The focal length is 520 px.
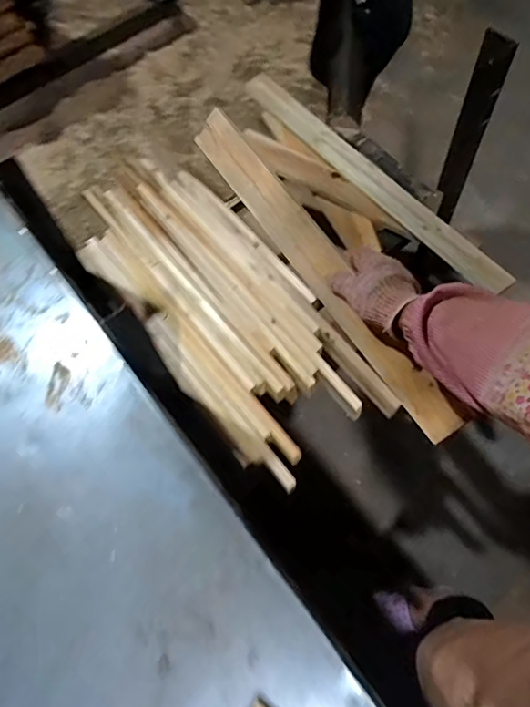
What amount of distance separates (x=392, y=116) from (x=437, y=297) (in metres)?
1.253

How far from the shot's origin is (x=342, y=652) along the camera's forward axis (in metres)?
0.505

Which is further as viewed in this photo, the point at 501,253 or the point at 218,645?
the point at 501,253

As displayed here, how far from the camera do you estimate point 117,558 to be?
539mm

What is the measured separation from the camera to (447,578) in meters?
1.128

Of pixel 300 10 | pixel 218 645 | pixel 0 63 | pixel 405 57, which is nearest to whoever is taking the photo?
pixel 218 645

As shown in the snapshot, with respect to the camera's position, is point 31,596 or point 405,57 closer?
point 31,596

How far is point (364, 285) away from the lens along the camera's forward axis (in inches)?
23.90

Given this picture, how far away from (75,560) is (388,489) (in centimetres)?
81.8

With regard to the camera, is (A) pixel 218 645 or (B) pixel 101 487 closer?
(A) pixel 218 645

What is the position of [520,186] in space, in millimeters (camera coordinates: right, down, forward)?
(777, -509, 1584)

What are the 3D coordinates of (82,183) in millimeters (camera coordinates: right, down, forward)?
(-546, -508, 1555)

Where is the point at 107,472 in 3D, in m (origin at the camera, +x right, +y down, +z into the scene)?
(-0.174, 0.131, 0.574)

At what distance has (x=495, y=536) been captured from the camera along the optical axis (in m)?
1.125

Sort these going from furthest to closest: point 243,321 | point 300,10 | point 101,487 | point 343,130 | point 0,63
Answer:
point 300,10, point 0,63, point 343,130, point 243,321, point 101,487

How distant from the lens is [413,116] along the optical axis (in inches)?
61.83

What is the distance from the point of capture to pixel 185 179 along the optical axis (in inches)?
36.61

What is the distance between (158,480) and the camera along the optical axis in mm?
566

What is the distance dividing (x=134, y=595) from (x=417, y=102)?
5.173 ft

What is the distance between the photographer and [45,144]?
1.543m

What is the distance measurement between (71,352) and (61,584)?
0.258m

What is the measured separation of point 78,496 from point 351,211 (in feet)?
2.164

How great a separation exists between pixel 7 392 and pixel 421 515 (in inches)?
36.23
